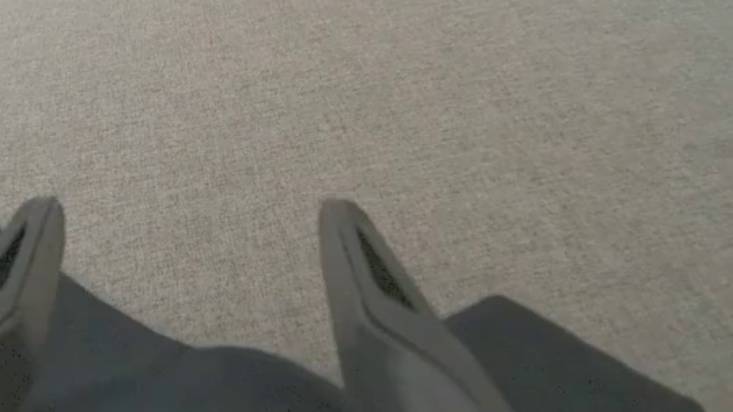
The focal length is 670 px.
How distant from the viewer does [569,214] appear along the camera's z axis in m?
0.218

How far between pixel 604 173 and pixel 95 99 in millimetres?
183

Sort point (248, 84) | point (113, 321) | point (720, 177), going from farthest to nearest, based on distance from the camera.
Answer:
1. point (248, 84)
2. point (720, 177)
3. point (113, 321)

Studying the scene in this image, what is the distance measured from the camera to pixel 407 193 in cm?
22.0

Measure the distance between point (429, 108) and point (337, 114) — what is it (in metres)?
0.032

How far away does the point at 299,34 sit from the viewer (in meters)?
0.283

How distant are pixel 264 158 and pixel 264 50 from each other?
6.7cm

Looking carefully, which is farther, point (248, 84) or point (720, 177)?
point (248, 84)

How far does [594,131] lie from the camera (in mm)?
242

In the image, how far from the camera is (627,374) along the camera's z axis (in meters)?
0.183

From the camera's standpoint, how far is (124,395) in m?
0.170

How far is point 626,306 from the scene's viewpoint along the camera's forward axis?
0.648ft

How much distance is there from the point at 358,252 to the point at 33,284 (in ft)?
0.149

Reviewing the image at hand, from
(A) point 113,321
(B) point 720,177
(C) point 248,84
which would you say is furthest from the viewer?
(C) point 248,84

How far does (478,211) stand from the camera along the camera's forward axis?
0.217 metres

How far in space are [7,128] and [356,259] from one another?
0.204 m

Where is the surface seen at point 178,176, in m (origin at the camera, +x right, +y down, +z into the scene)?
(-0.063, -0.009, 0.223)

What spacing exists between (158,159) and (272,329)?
3.18 inches

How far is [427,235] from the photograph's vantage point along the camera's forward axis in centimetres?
20.9

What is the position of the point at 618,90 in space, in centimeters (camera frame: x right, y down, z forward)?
(8.4, -4.1, 25.7)

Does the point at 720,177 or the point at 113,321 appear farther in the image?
the point at 720,177

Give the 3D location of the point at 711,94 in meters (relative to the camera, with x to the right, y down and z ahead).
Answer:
(0.113, -0.039, 0.257)
